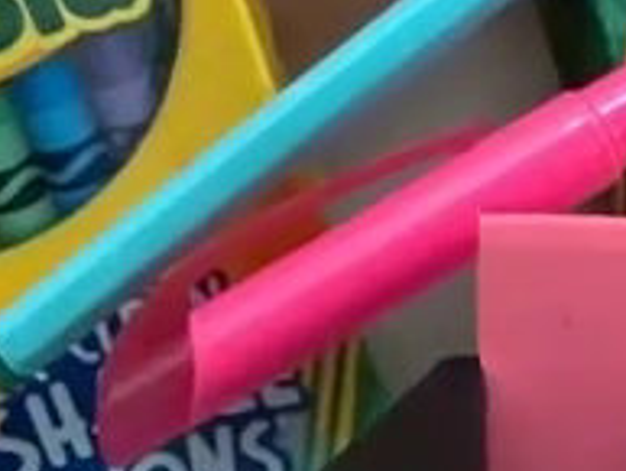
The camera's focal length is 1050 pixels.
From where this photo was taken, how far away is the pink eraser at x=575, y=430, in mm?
98mm.
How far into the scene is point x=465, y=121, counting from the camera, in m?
0.14m.
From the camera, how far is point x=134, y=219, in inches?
5in.
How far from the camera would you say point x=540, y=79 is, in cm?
15cm.
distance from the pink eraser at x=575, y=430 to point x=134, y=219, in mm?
54mm.
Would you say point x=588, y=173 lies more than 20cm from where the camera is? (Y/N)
N.
